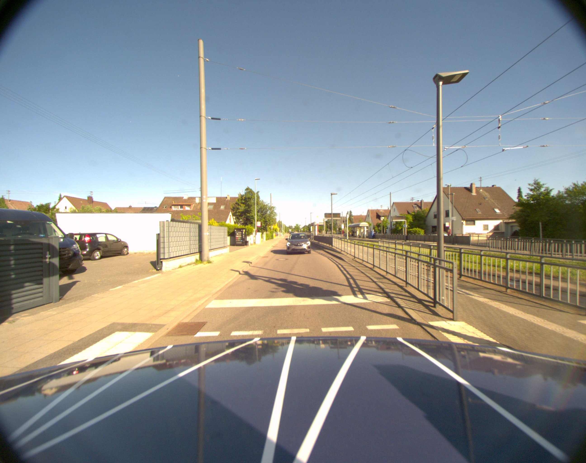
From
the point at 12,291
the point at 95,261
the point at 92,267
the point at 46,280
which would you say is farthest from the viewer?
the point at 95,261

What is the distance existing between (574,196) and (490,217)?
18.9 meters

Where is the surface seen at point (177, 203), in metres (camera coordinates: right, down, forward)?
(-27.16, -7.09, 47.98)

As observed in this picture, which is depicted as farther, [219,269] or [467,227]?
[467,227]

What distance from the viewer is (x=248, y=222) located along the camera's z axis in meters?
36.8

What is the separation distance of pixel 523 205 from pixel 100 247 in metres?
31.4

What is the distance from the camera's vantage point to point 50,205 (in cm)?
3045

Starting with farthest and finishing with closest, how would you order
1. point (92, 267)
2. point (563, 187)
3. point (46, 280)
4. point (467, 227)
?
1. point (467, 227)
2. point (563, 187)
3. point (92, 267)
4. point (46, 280)

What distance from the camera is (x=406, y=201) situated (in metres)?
57.0

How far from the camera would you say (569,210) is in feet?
62.6

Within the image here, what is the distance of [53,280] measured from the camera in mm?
4249

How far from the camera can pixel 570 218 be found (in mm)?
18388

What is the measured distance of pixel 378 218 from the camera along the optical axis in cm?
7267

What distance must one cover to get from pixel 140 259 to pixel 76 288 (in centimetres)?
657

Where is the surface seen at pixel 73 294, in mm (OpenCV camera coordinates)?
(-5760, 1587, 5381)

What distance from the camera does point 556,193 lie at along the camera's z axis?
19.8 meters

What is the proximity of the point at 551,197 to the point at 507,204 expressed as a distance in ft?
85.5

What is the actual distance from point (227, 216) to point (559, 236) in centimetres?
3767

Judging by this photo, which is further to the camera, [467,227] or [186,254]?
[467,227]

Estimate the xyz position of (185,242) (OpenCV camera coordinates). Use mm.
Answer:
(-4913, 380, 9310)

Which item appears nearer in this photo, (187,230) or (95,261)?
(187,230)

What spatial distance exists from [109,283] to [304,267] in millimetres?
7231

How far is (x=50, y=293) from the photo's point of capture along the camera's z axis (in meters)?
4.21
